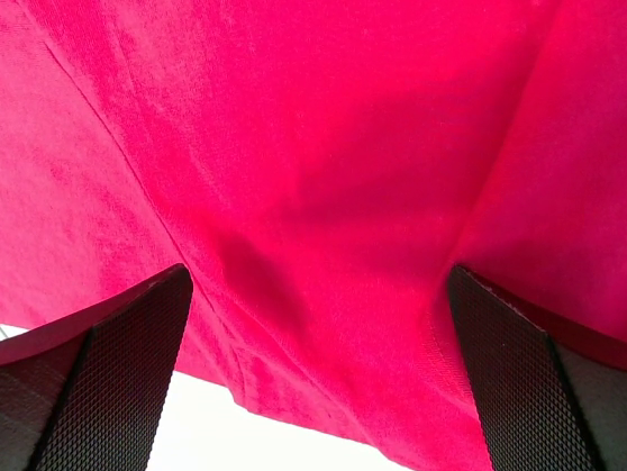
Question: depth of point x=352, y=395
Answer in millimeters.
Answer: Its depth is about 190 millimeters.

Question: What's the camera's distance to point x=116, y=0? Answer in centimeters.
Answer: It's 13.8 centimeters away.

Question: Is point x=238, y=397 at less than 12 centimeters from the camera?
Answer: No.

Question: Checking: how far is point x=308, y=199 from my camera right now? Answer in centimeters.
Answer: About 15.3 centimeters from the camera.

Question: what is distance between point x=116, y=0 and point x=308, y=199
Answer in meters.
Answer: Approximately 0.088 meters.

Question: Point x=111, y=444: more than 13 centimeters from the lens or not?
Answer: No.

